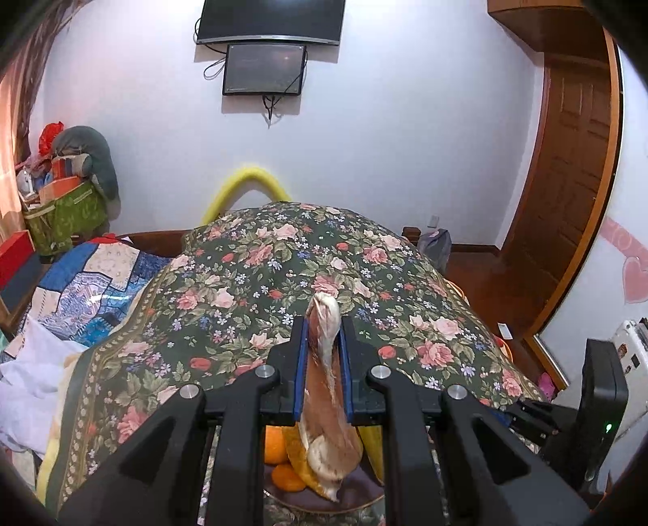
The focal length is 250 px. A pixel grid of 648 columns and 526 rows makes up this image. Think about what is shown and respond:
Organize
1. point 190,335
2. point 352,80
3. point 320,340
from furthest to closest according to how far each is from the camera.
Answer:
1. point 352,80
2. point 190,335
3. point 320,340

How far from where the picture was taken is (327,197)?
1448mm

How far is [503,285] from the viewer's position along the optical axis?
5.155ft

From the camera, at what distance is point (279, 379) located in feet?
0.251

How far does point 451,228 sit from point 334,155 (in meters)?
1.096

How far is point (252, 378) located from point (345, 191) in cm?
145.6

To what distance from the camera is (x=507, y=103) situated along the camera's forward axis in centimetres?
121.3

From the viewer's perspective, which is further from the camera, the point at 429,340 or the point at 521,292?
the point at 521,292

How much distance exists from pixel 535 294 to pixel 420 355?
74.60 inches

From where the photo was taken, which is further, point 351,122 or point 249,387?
point 351,122

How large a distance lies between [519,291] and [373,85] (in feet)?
5.885

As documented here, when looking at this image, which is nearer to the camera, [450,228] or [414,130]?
[414,130]

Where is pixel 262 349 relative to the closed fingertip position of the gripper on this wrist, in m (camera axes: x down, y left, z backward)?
(0.087, 0.085, -0.188)

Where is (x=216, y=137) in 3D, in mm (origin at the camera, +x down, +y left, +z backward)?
(-655, 574, -1121)

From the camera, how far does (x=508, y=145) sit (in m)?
1.417

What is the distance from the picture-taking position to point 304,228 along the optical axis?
557 mm

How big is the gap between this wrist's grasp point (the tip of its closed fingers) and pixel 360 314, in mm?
269

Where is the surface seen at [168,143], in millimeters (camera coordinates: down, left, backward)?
(-646, 860, -1059)

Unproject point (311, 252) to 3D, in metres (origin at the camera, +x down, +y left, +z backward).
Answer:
(-0.018, 0.027, -0.512)

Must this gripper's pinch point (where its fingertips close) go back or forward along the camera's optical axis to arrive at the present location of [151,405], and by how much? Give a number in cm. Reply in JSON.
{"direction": "forward", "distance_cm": 5.6}

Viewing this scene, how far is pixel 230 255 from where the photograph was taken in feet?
1.660

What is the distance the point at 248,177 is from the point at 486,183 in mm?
1718

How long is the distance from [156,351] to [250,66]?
123.0 cm

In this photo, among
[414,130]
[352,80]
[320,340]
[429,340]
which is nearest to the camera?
[320,340]

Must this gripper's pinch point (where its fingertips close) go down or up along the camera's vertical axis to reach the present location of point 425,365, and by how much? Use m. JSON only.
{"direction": "down", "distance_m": 0.113}

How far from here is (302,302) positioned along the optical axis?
401 millimetres

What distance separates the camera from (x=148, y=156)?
1.060 m
